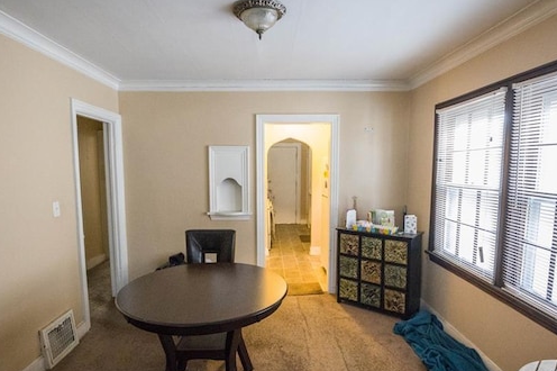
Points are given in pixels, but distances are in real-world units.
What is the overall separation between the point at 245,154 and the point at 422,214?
6.47ft

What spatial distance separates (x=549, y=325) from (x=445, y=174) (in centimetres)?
142

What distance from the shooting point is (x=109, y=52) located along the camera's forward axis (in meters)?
2.55

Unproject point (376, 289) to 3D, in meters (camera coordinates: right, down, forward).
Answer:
(1.00, 1.06, 3.12)

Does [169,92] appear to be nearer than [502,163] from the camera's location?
No

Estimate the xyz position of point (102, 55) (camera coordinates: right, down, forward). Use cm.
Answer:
(-146, -107, 262)

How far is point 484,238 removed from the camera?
7.54ft

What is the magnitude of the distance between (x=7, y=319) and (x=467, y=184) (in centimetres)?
337

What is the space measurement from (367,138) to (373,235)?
1100mm

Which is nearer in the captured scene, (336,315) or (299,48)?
(299,48)

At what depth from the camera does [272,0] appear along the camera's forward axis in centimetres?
177

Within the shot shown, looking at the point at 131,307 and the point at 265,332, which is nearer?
the point at 131,307

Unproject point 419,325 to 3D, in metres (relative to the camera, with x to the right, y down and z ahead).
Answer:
(1.26, 1.26, 2.74)

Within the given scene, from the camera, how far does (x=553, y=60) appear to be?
1754 mm

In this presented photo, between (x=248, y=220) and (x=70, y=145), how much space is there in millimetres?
1842

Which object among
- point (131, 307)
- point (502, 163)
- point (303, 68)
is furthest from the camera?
point (303, 68)

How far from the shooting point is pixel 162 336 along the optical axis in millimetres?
1729

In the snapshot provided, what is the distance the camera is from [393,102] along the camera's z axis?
3510mm

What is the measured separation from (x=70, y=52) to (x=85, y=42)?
11.5 inches

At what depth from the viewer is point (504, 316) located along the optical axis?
202 centimetres

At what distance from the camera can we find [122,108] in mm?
3435

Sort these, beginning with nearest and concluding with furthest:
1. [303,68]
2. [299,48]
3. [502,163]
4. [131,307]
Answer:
[131,307]
[502,163]
[299,48]
[303,68]

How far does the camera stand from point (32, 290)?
209 centimetres
